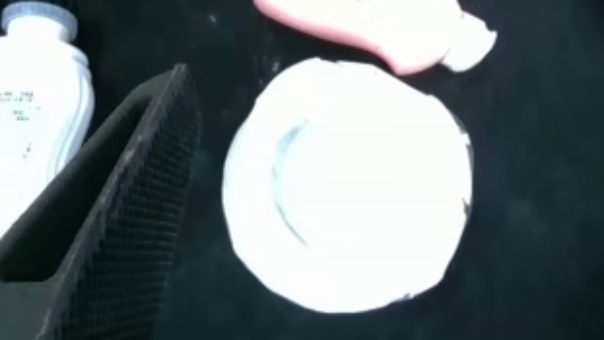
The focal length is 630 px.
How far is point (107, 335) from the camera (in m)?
0.079
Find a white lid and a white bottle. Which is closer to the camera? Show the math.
White lid: pixel (474, 39), depth ≈ 30.7 cm
White bottle: pixel (30, 84), depth ≈ 22.0 cm
Depths: 22.0 < 30.7
Closer: white bottle
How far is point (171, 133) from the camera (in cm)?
10.6
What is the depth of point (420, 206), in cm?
25.4
